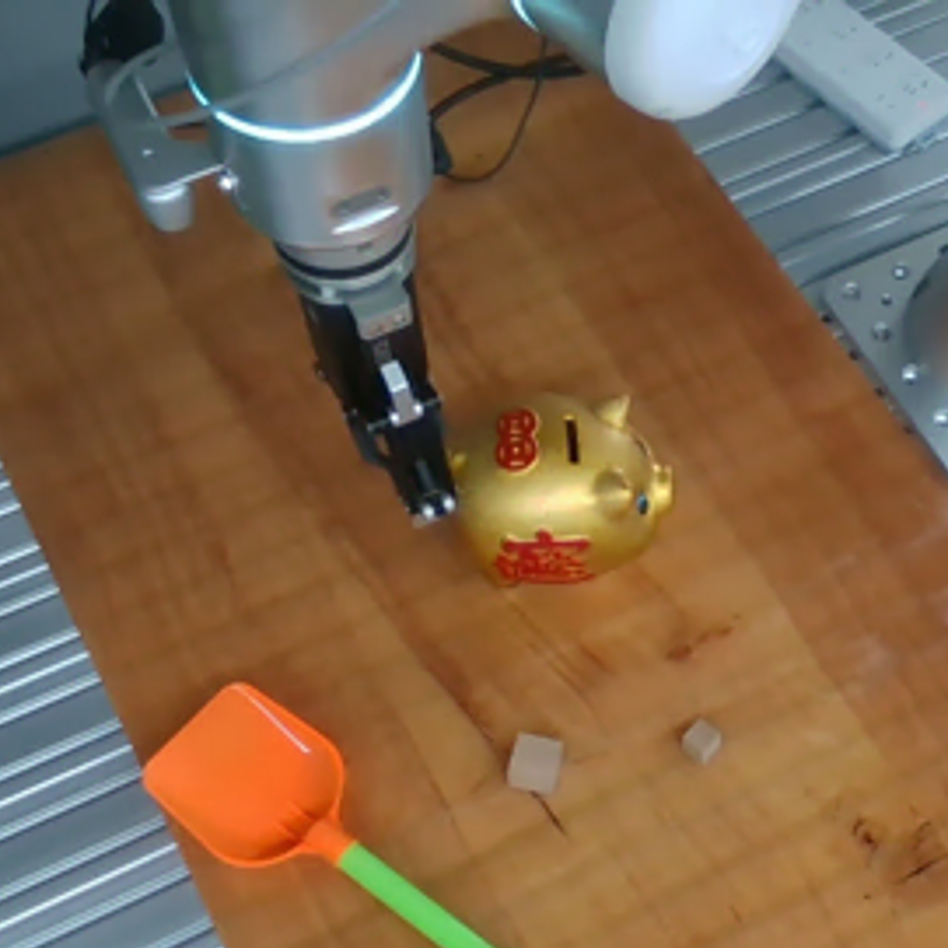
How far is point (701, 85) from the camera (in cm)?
65.3
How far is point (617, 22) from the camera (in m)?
0.623
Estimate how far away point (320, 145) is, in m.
0.691
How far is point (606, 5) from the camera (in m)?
0.622
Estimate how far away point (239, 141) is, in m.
0.698
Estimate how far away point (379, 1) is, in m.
0.645
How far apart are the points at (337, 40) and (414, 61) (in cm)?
6.2
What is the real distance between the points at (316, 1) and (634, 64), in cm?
12.6
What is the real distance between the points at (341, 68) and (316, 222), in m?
0.087
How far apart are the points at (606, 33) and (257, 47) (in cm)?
14.0
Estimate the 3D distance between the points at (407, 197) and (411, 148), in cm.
2.6
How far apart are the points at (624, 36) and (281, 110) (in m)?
0.151
